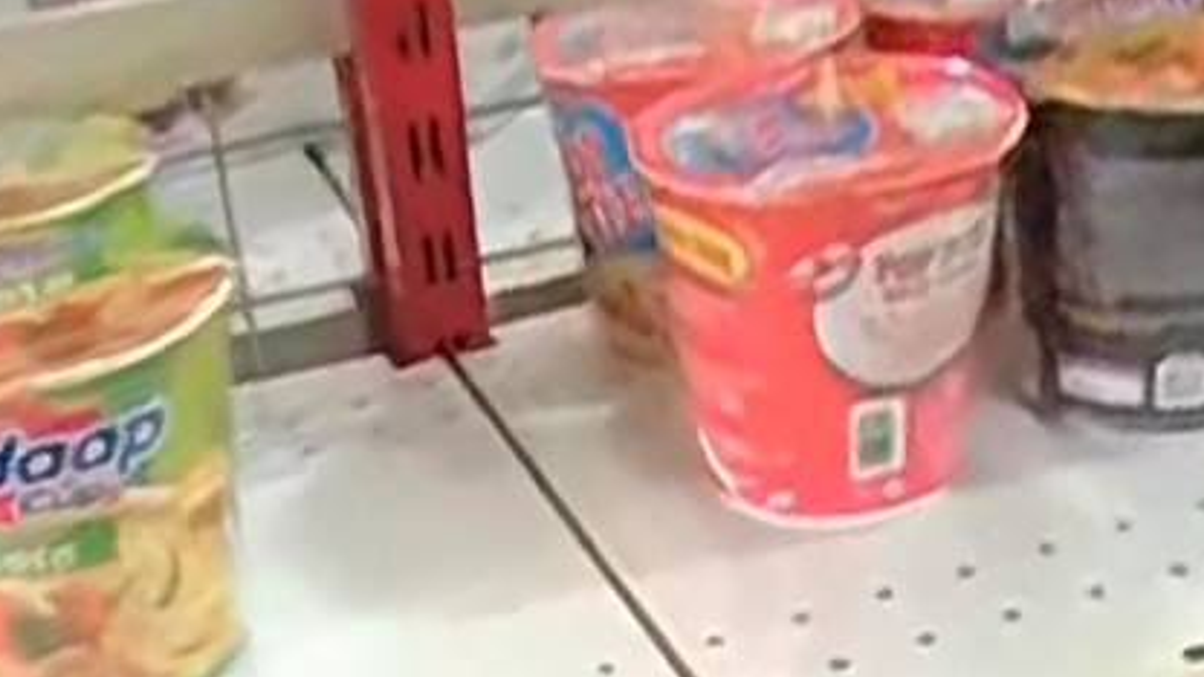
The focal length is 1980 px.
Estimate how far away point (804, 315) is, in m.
0.531
